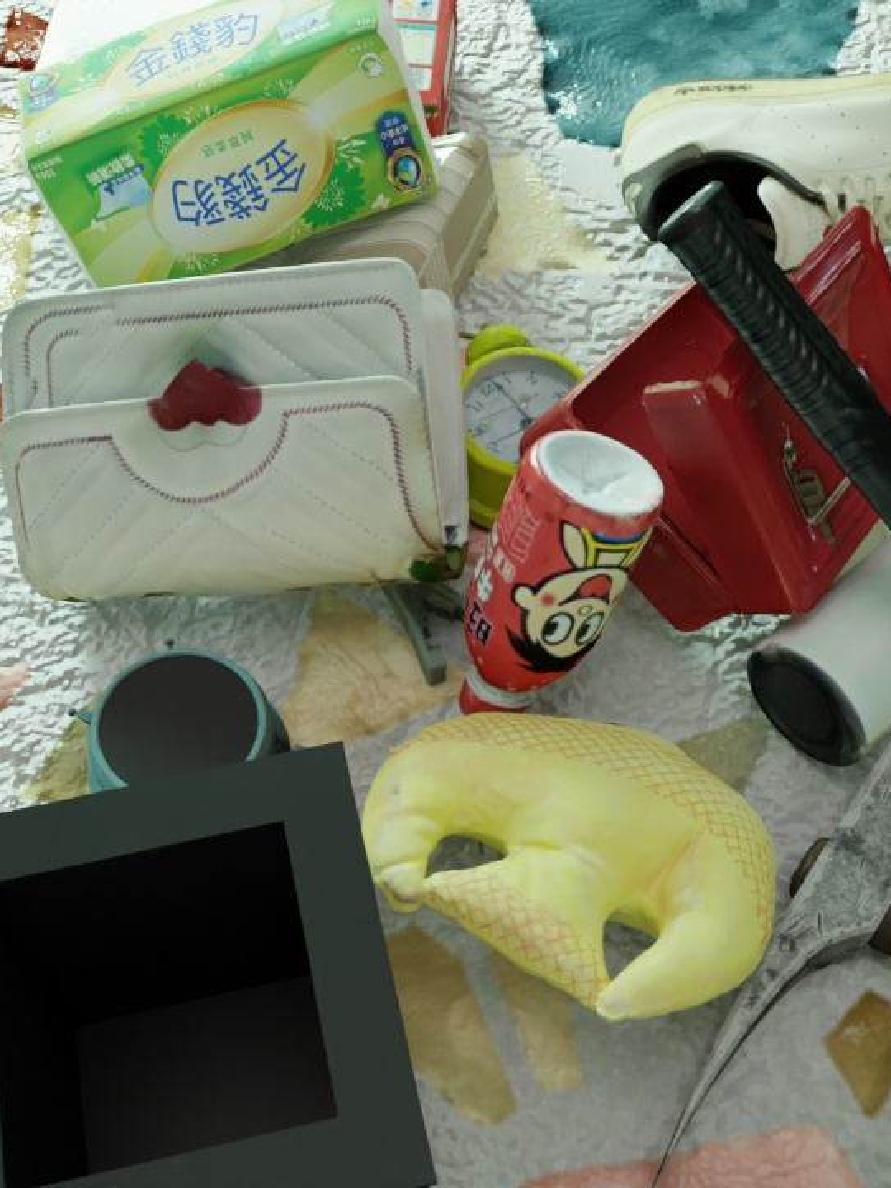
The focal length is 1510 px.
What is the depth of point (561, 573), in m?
0.610
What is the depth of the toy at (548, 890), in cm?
60.9
